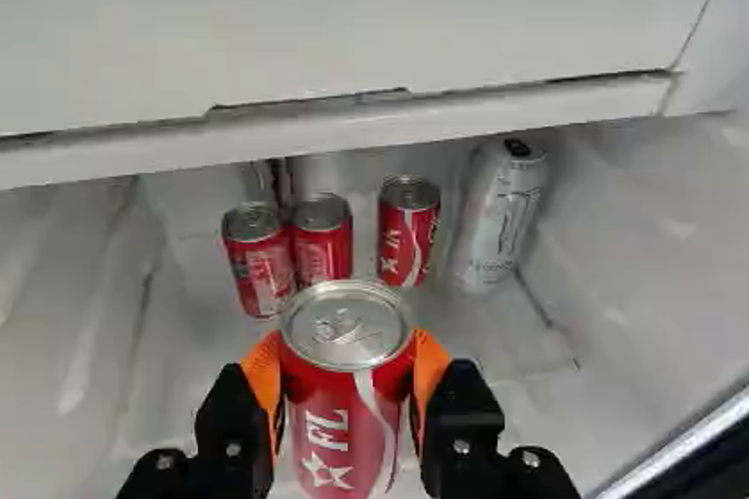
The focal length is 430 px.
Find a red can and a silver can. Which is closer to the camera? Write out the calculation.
Red can: pixel (407, 200), depth ~ 39.0 cm
Silver can: pixel (507, 186), depth ~ 34.1 cm
Compare the depths: 34.1 < 39.0
Closer: silver can
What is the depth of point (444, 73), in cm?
17.2
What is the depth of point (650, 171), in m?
0.270
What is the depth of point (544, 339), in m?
0.396
